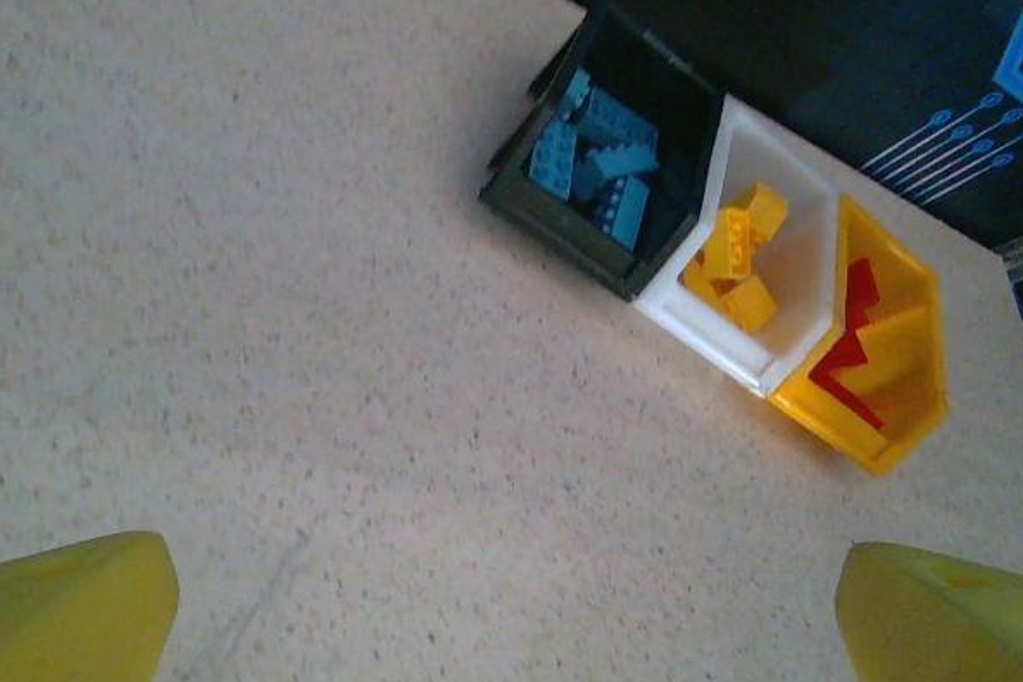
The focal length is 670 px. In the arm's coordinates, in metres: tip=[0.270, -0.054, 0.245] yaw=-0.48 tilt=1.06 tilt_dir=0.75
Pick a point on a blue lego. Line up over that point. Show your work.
Blue lego: at (554, 149)
Spot straight below the gripper: (217, 644)
Offset right in the picture ≈ 0.155 m
Offset up in the picture ≈ 0.312 m
Picture right, in the arm's axes = (cos(yaw), sin(yaw)) = (cos(-0.48), sin(-0.48)) = (0.887, -0.462)
Picture up, in the arm's axes = (-sin(yaw), cos(yaw)) = (0.462, 0.887)
Move = offset right · picture right + offset up · picture up = 0.155 · (0.887, -0.462) + 0.312 · (0.462, 0.887) = (0.282, 0.205) m
Goal = tip + move = (0.270, -0.054) + (0.282, 0.205) = (0.552, 0.151) m
Length of the move = √(0.282² + 0.205²) = 0.349 m
Lined up before moving (within 0.02 m)? 0.349 ≥ 0.02, so no
